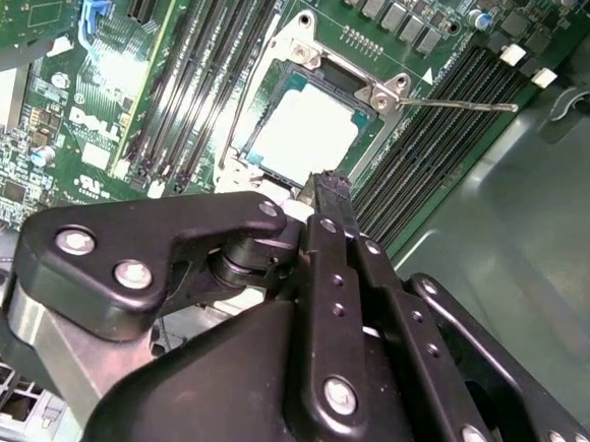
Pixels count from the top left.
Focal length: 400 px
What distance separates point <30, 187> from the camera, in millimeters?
231 millimeters

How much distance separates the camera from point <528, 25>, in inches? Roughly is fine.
7 inches

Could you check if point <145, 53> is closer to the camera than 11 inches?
Yes

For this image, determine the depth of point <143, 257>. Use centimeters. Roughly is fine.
7 centimeters

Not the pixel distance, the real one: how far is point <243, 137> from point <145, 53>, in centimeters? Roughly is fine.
6 centimeters

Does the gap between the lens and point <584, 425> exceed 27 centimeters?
No

